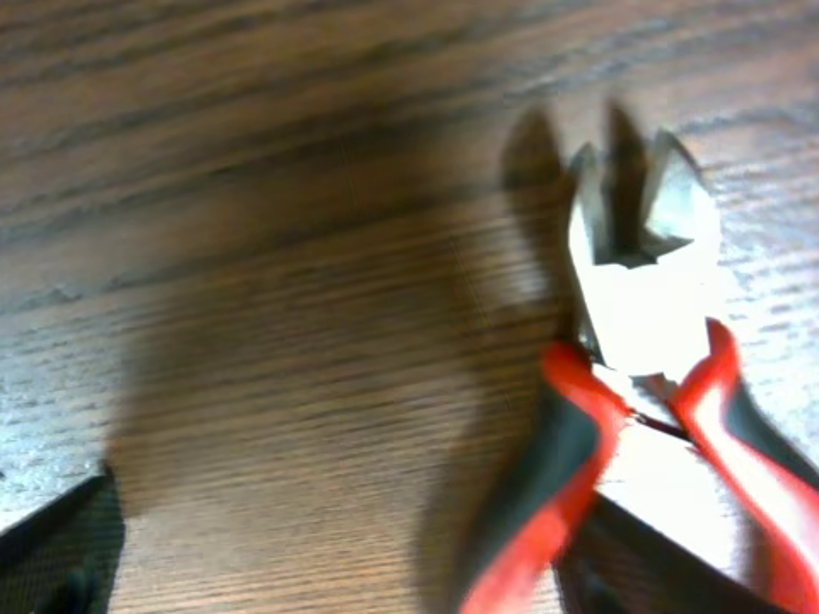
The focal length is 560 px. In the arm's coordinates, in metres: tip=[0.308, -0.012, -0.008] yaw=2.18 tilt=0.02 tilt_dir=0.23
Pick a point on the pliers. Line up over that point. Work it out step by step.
Pliers: at (644, 333)
Where the gripper would land: (333, 496)
Offset right in the image ≈ 0.041 m
Offset up in the image ≈ 0.037 m
Image right, in the arm's axes = (cos(yaw), sin(yaw)) = (cos(2.18), sin(2.18)) = (-0.572, 0.820)
Image up, in the arm's axes = (-sin(yaw), cos(yaw)) = (-0.820, -0.572)
Move = offset right × image right + offset up × image up = 0.041 × (-0.572, 0.820) + 0.037 × (-0.820, -0.572) = (-0.054, 0.012) m
New position = tip + move = (0.308, -0.012) + (-0.054, 0.012) = (0.254, 0.000) m
Length of the move = √((-0.054)² + 0.012²) = 0.055 m
Already lined up (within 0.02 m)? 0.055 ≥ 0.02, so no
